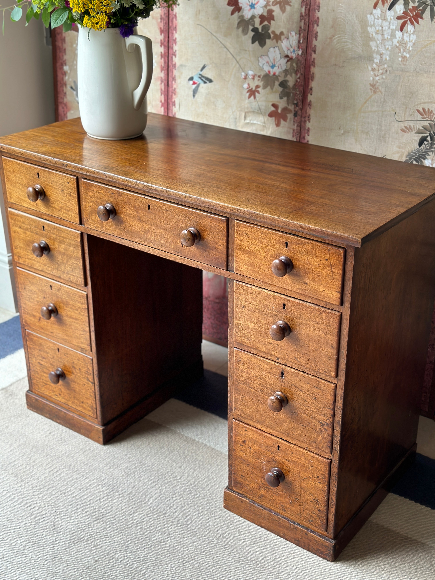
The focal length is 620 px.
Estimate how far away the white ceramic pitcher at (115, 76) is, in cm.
170.1
